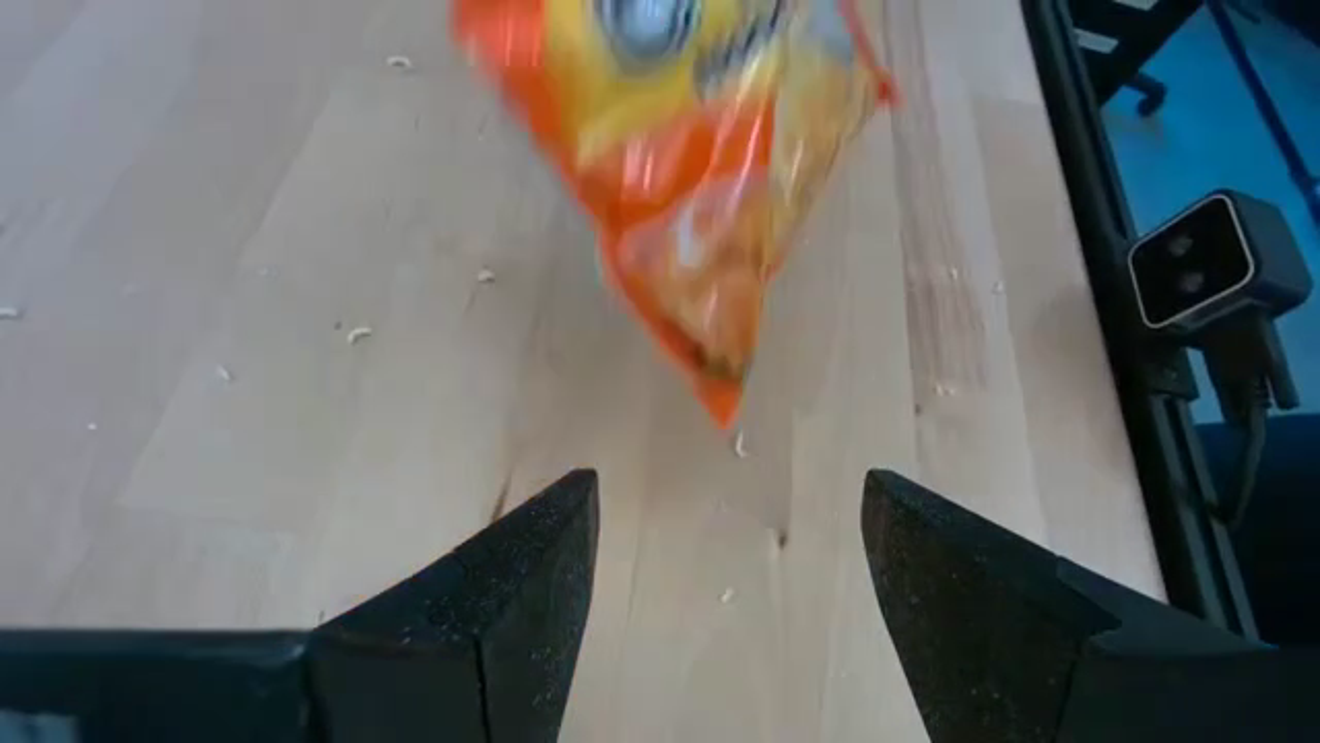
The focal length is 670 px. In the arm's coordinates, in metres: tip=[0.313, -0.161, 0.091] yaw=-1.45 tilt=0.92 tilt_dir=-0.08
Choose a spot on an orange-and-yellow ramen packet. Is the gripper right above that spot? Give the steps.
Orange-and-yellow ramen packet: at (694, 102)
Where the gripper would land: (615, 617)
Offset right in the image ≈ -0.007 m, ignoring height (the point only appears right of the landing spot because of the viewpoint)
Offset up in the image ≈ 0.083 m
Image right, in the arm's axes = (cos(yaw), sin(yaw)) = (cos(-1.45), sin(-1.45)) = (0.121, -0.993)
Image up, in the arm's axes = (-sin(yaw), cos(yaw)) = (0.993, 0.121)
Move = offset right · image right + offset up · image up = -0.007 · (0.121, -0.993) + 0.083 · (0.993, 0.121) = (0.082, 0.017) m
Target = tip + move = (0.313, -0.161) + (0.082, 0.017) = (0.395, -0.144) m
Distance to move = √(0.082² + 0.017²) = 0.084 m
Lined up (within 0.02 m)? 0.084 ≥ 0.02, so no
